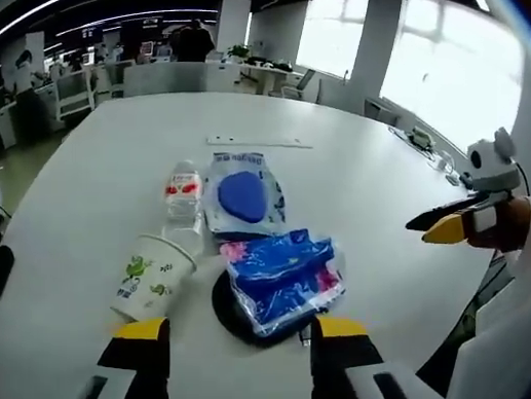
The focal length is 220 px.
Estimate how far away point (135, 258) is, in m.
0.190
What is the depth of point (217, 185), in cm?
35.6
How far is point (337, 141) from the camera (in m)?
0.656
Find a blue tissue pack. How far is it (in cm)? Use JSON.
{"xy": [286, 278], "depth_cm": 21.7}
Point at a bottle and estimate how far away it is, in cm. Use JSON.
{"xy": [183, 228], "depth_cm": 24.8}
